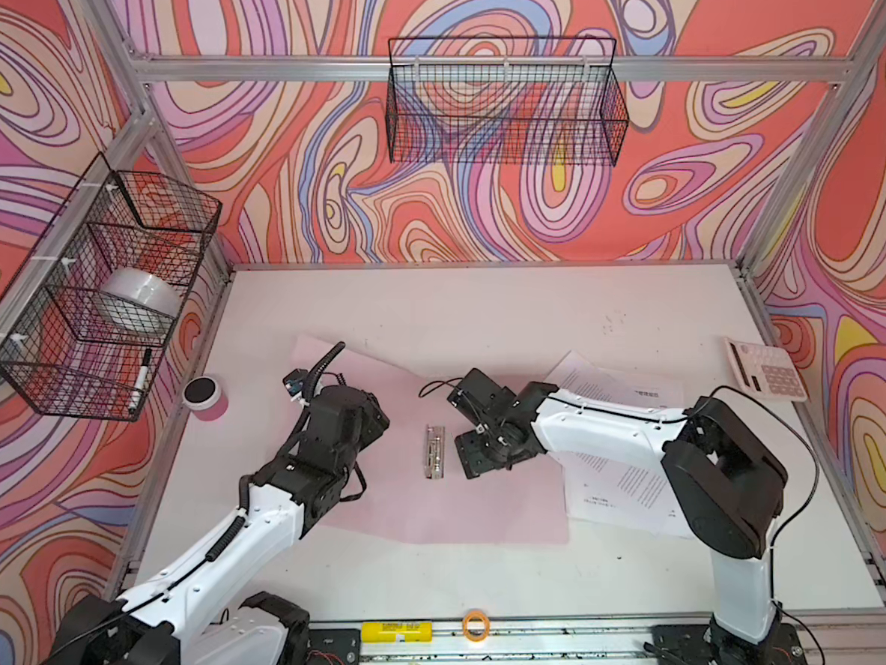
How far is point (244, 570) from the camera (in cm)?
51.1
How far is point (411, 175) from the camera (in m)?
1.117
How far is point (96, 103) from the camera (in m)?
0.855
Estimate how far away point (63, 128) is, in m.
0.779
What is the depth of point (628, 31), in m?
0.914
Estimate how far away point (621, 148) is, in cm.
84.4
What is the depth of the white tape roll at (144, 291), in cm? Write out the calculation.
Actual size ≈ 11.7 cm
Endpoints: (104, 278), (183, 304)
Size in pixels = √((183 - 104)² + (304 - 278)²) = 83 px
Focal length ≈ 550 px
Distance = focal length · actual size / size in pixels = 550 · 11.7 / 83 = 77.5 cm
